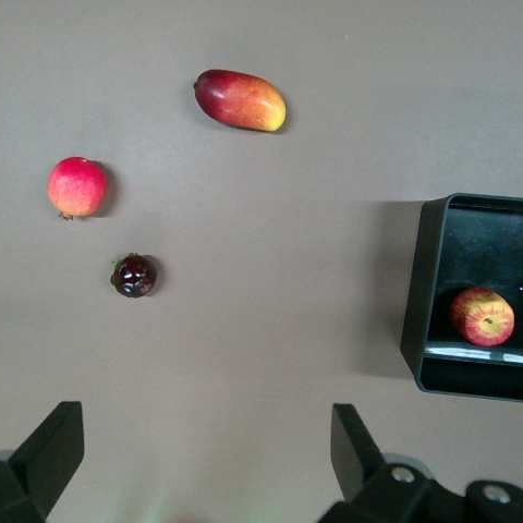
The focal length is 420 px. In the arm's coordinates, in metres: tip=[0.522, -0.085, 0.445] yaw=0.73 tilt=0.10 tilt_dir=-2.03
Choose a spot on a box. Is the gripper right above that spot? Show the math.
Box: pixel (423, 295)
Going straight down, the gripper lands at: (254, 270)
Offset right in the image ≈ 0.212 m
Offset up in the image ≈ -0.024 m
Image right, in the arm's axes = (cos(yaw), sin(yaw)) = (cos(0.73), sin(0.73)) = (0.745, 0.667)
Image up, in the arm's axes = (-sin(yaw), cos(yaw)) = (-0.667, 0.745)
Move = offset right * image right + offset up * image up = 0.212 * (0.745, 0.667) + (-0.024) * (-0.667, 0.745) = (0.174, 0.124) m
New position = tip + move = (0.522, -0.085) + (0.174, 0.124) = (0.696, 0.039) m
Length of the move = sqrt(0.174^2 + 0.124^2) = 0.214 m
Lined up (within 0.02 m)? 0.214 >= 0.02, so no
